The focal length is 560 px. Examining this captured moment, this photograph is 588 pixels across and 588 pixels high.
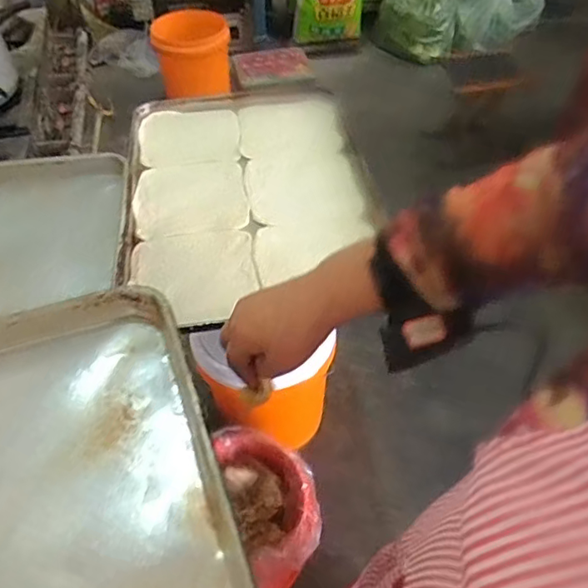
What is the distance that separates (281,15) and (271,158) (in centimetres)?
189.2

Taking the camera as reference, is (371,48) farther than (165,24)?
Yes

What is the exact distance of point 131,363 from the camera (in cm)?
46.8

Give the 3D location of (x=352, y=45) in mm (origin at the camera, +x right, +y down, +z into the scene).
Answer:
(282, -1195, 2681)

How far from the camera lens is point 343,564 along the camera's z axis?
123.9 centimetres

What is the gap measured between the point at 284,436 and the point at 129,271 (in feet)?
2.436

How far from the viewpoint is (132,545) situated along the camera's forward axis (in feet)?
1.219

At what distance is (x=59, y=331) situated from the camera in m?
0.481

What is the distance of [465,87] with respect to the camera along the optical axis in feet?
6.640

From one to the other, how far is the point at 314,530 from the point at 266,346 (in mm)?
742

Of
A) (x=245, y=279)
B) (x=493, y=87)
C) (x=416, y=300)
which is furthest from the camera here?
(x=493, y=87)

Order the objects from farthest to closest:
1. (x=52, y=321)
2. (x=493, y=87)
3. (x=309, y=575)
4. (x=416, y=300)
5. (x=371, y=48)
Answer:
(x=371, y=48), (x=493, y=87), (x=309, y=575), (x=52, y=321), (x=416, y=300)

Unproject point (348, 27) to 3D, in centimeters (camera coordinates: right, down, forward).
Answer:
(25.8, -125.7, 263.5)

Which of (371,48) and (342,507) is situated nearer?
(342,507)

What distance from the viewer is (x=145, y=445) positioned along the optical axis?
0.420 metres

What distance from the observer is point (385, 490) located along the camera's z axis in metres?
1.355

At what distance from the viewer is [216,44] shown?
2.287 meters

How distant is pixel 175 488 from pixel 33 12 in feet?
7.606

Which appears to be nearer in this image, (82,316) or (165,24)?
(82,316)

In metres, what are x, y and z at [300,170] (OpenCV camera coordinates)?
(0.011, -0.222, 1.002)

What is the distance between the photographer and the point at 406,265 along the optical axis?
40.0cm

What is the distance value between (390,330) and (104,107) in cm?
214.6

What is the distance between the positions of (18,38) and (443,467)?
2.101 metres
